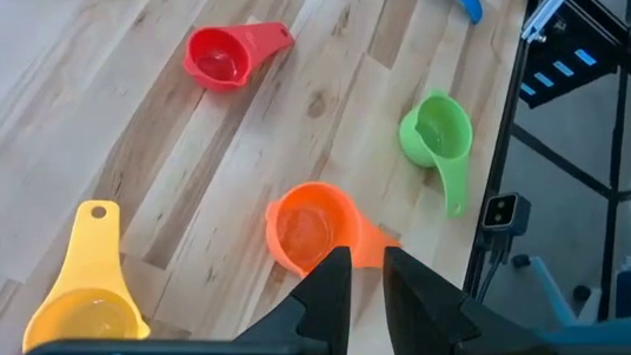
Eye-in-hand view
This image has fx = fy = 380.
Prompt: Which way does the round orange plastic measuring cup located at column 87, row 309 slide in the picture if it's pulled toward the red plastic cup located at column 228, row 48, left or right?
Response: right

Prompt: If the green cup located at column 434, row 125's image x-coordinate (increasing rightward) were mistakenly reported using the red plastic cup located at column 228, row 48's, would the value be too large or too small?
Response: too small

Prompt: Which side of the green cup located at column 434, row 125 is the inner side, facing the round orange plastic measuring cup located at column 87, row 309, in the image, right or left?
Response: left

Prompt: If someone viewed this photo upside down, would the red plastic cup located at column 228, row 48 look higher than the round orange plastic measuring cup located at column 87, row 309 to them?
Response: no

